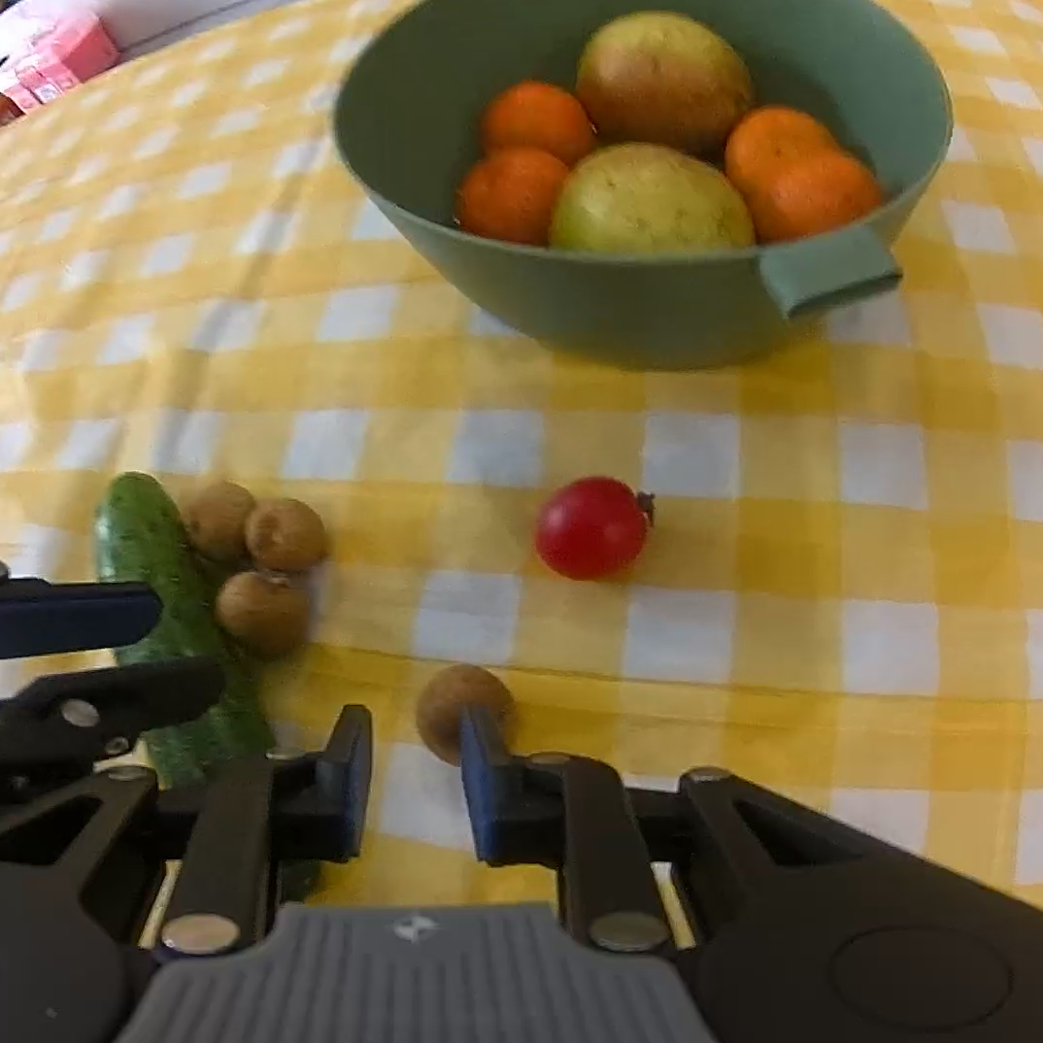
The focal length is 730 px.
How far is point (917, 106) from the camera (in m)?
0.15
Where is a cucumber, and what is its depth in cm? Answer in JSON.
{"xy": [138, 530], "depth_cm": 23.1}
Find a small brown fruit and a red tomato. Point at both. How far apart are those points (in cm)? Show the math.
Small brown fruit: at (435, 723), depth ≈ 18.8 cm
Red tomato: at (591, 530), depth ≈ 19.4 cm
Difference across the image ≈ 6.6 cm
Depth difference = 19.4 - 18.8 = 0.6 cm
Total distance = √(difference across the image² + depth difference²) = √(6.6² + 0.6²) = 6.6 cm
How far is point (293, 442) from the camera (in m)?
0.26
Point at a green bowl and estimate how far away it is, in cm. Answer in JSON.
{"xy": [818, 48], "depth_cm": 19.3}
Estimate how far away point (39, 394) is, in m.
0.33
